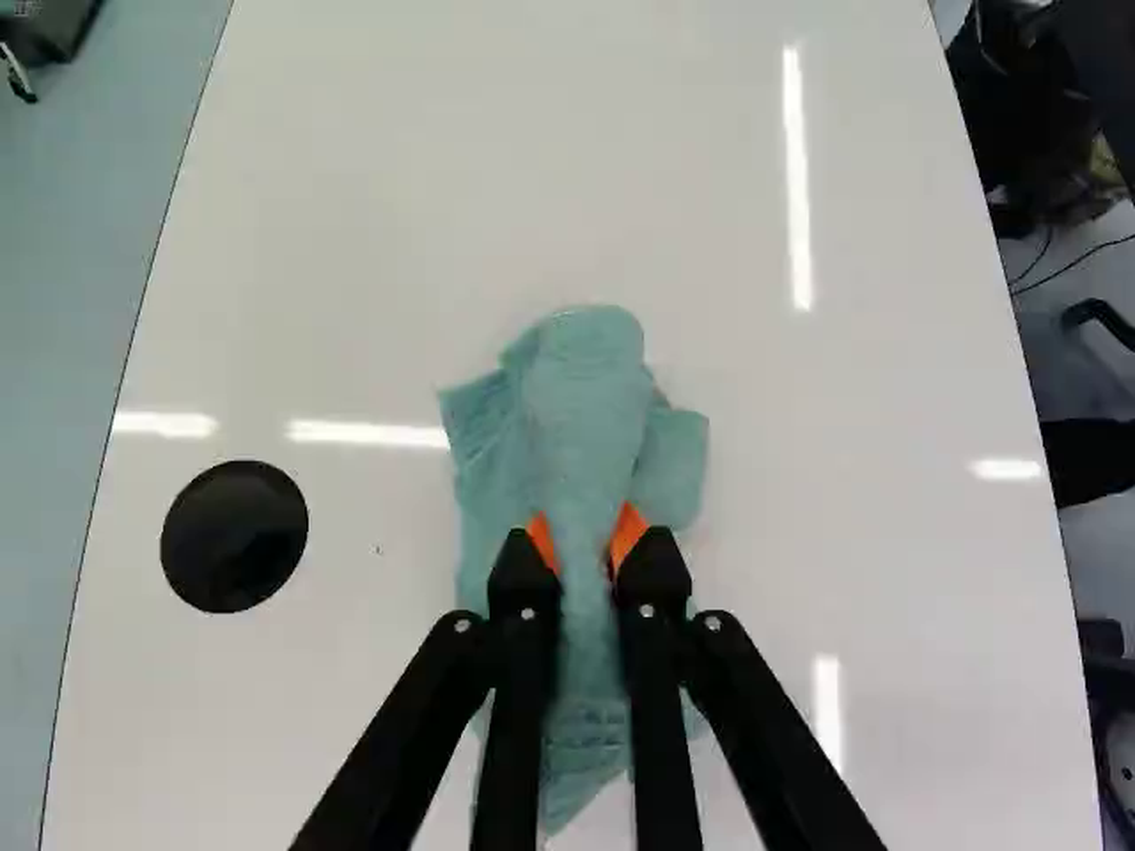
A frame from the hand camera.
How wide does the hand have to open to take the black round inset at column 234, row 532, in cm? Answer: 9.0 centimetres
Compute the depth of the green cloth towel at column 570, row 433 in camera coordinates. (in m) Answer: 0.156 metres
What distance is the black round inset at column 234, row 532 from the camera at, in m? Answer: 0.249 metres
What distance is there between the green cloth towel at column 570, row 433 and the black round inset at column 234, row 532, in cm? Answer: 23.0 centimetres
